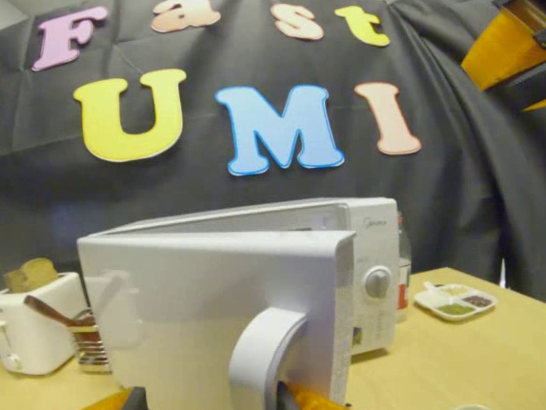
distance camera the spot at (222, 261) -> 156 mm
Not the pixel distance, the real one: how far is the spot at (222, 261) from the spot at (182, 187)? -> 706 mm
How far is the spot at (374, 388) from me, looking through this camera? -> 336 mm
